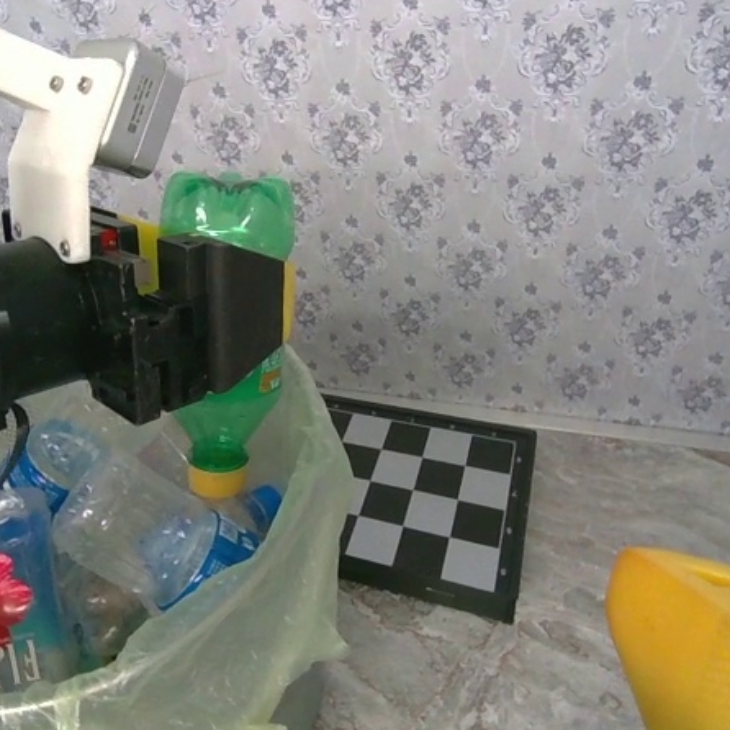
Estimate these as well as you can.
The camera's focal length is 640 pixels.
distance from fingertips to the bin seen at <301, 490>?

7.6 in

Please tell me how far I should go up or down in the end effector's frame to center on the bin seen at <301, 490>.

4.3 in down

